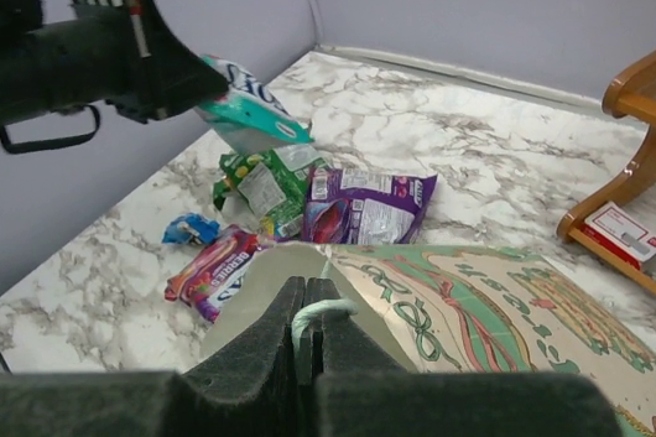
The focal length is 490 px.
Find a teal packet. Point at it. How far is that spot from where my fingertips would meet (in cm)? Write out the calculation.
Where the fingertips would meet: at (307, 286), depth ≈ 14.9 cm
Teal packet: at (249, 118), depth ≈ 44.9 cm
Ahead = object depth - fingertip depth = 44.9 - 14.9 = 30.0 cm
Right of the fingertips ≈ -6.8 cm
Down from the fingertips ≈ -11.8 cm
Total distance = √(ahead² + right² + down²) = √(30.0² + (-6.8)² + (-11.8)²) = 32.9 cm
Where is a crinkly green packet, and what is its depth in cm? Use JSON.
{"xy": [271, 180], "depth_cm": 60.3}
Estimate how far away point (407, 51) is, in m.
0.831
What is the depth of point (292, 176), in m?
0.606
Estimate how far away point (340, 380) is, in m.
0.035
